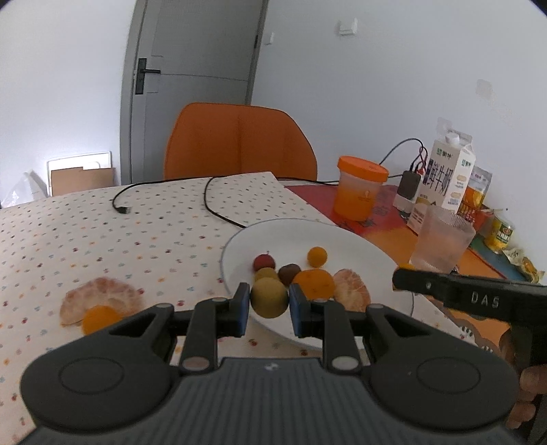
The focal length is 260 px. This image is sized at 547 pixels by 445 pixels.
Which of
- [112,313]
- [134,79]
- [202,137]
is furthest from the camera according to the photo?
[134,79]

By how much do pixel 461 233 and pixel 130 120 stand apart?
1.647 metres

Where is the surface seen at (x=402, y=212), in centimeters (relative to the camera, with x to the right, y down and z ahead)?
(32.6, -4.3, 57.6)

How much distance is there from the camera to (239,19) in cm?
125.9

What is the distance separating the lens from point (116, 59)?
1.038 metres

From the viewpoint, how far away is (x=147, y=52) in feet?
3.644

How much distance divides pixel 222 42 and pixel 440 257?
1.699 metres

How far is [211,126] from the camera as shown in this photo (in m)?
0.664

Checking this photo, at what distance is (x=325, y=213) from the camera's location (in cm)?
47.9

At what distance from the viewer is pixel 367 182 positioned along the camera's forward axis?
43.1cm

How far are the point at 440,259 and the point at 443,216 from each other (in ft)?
0.275

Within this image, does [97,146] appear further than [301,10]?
Yes

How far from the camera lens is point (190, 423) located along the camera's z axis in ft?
0.127

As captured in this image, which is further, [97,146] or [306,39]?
[97,146]

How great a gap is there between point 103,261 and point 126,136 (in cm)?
141.3

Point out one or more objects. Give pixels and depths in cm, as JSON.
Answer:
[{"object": "white plate", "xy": [356, 240], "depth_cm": 32.5}, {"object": "dotted cloth", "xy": [103, 233], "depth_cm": 29.5}, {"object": "yellow-green fruit", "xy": [269, 297], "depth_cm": 13.4}]

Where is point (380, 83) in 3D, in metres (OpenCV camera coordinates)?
(0.417, -0.558, 0.796)

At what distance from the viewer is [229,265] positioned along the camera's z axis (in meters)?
0.241
